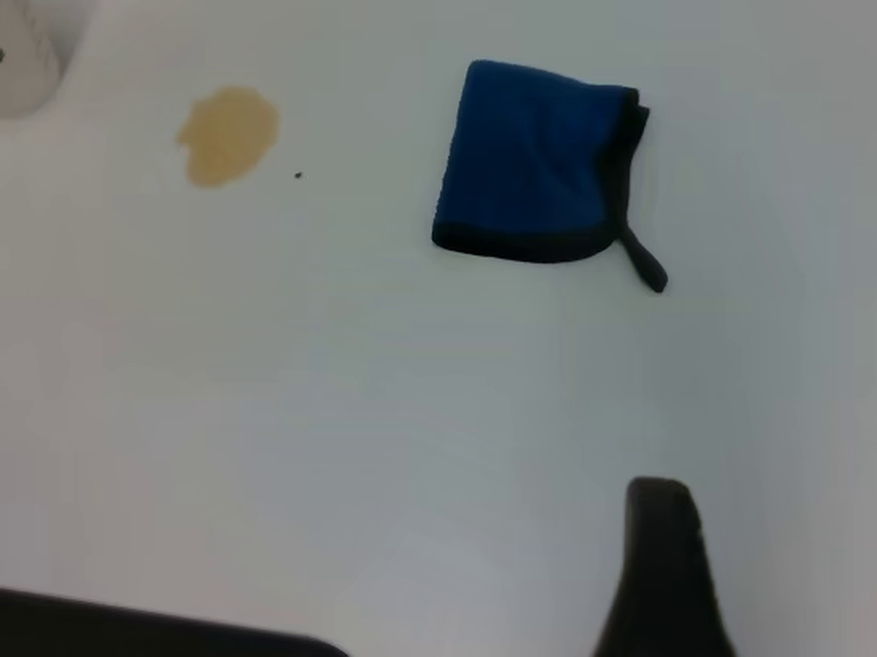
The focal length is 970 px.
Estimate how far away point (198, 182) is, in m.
0.56
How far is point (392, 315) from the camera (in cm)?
52.2
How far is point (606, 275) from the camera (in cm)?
53.4
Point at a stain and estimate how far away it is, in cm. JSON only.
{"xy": [230, 130], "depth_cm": 57.7}
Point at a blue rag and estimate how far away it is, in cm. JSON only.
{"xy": [543, 143], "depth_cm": 56.0}
